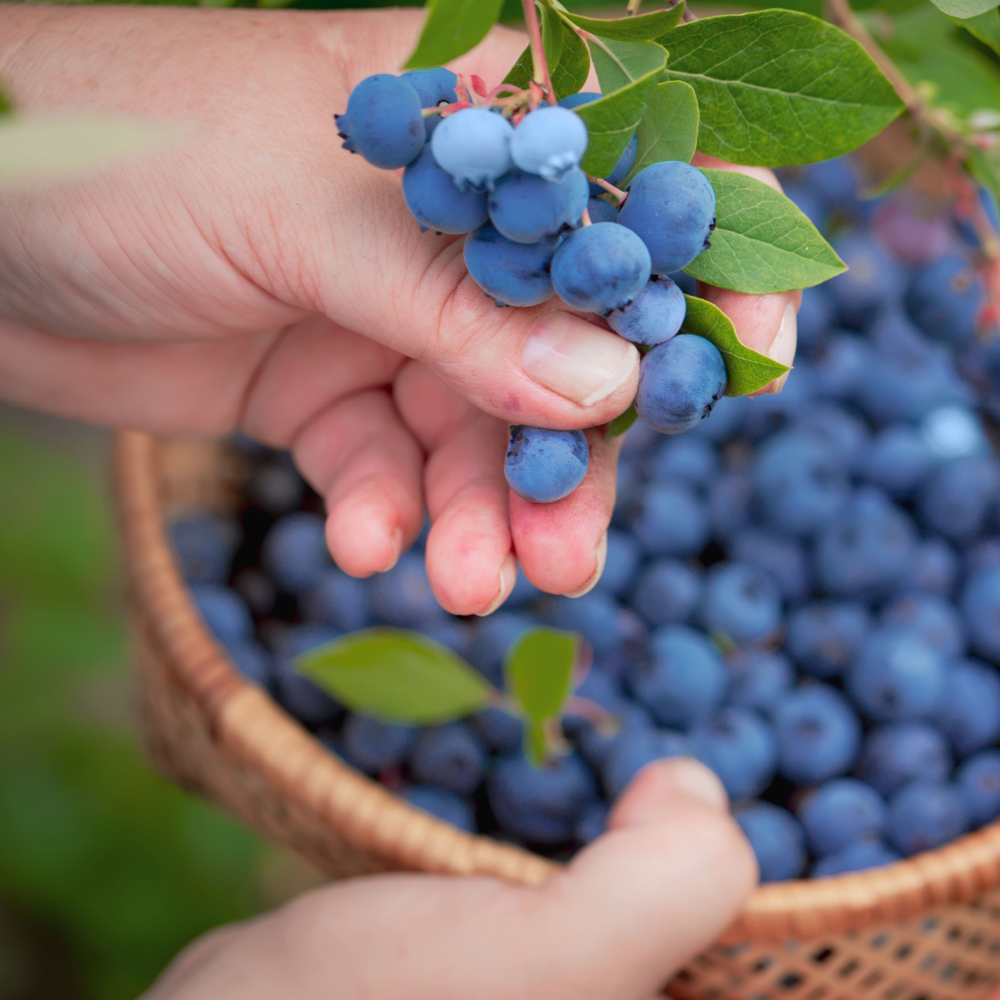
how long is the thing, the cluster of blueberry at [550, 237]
0.064 metres
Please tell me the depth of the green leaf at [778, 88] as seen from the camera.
0.211 metres
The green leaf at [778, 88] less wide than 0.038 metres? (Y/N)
Y
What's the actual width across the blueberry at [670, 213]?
0.016 metres
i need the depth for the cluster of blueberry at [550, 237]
0.199 metres
